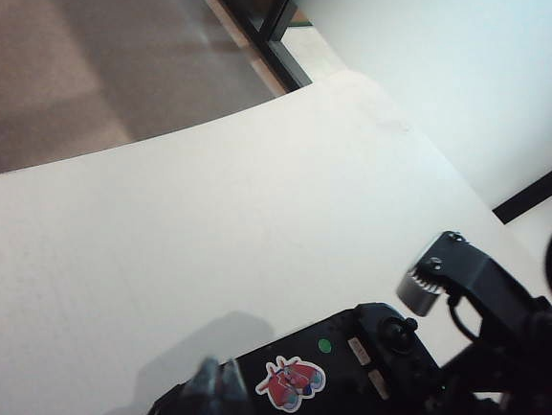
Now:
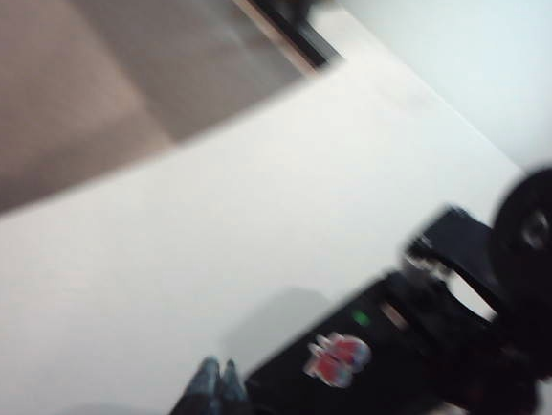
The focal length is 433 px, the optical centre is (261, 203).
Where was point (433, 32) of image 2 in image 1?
[399, 71]
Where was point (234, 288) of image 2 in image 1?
[193, 297]
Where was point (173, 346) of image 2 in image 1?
[119, 355]
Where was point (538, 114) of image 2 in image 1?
[483, 164]
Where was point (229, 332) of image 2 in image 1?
[182, 344]
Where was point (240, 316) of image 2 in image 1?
[196, 329]
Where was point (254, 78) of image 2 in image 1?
[220, 83]
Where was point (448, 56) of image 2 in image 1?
[409, 96]
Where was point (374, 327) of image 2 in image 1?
[335, 356]
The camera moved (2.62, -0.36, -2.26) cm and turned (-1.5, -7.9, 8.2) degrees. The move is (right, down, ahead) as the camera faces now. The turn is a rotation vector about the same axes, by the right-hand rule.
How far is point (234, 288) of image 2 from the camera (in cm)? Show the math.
In image 1: (193, 297)
Lens distortion: small
With the camera's turn undone = (193, 297) rotated by (1.5, 7.9, -8.2) degrees = (266, 289)
Parallax in x = 266 - 234 = 32 px
Pixels from centre = 266 - 261 = 5 px
Depth = (focal length * move right - pixels from centre * move ahead) / parallax = (433 * 2.62 - 5 * (-2.26)) / 32 = (1134.46 - (-11.3)) / 32 = 1145.76 / 32 = 35.8 cm
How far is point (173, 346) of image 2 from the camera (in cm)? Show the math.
In image 1: (119, 355)
Lens distortion: small
With the camera's turn undone = (119, 355) rotated by (1.5, 7.9, -8.2) degrees = (205, 352)
Parallax in x = 205 - 173 = 32 px
Pixels from centre = 205 - 261 = -56 px
Depth = (focal length * move right - pixels from centre * move ahead) / parallax = (433 * 2.62 - (-56) * (-2.26)) / 32 = (1134.46 - 126.56) / 32 = 1007.9 / 32 = 31.5 cm
